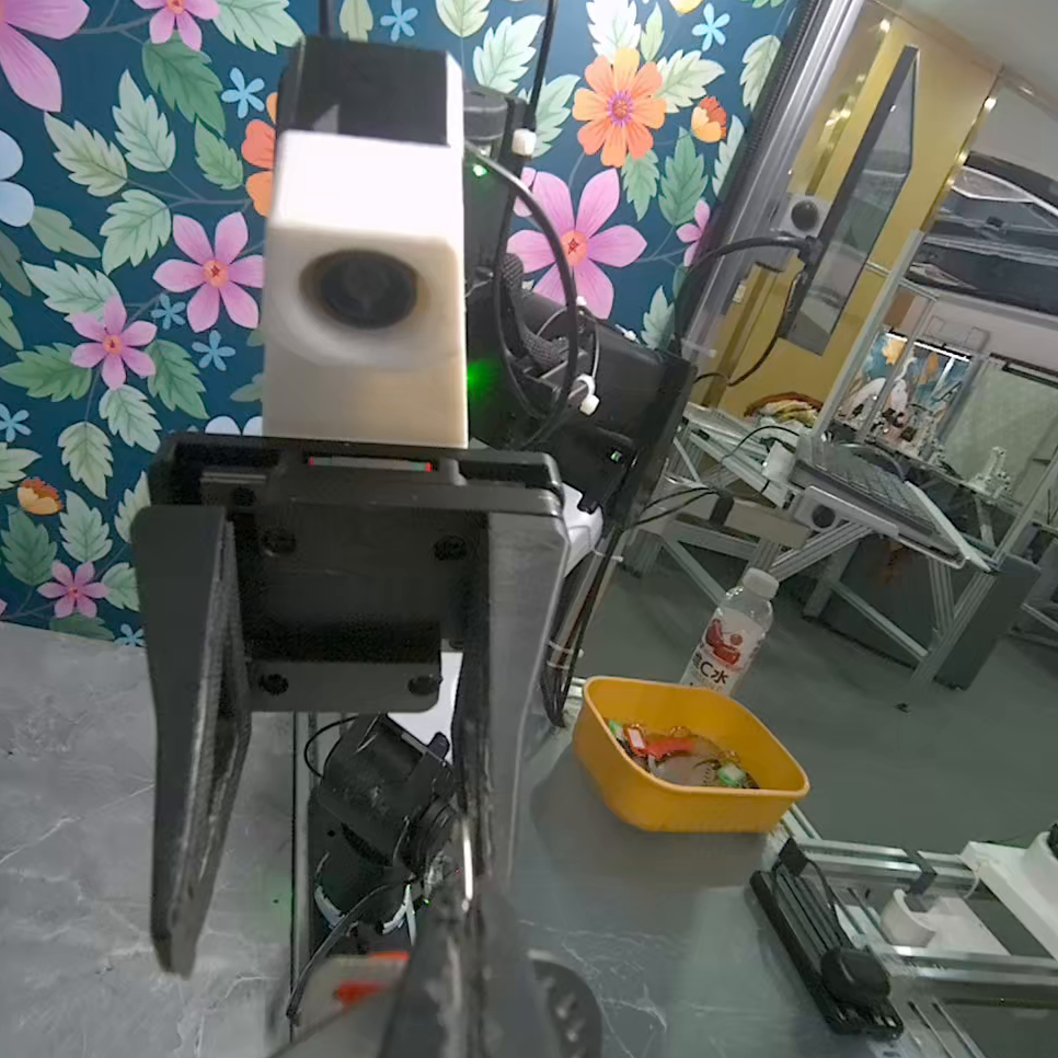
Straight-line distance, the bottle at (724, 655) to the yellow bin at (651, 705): 13.5 cm.
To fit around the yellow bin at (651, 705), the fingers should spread 25.9 cm.
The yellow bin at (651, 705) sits 85.4 cm from the camera.
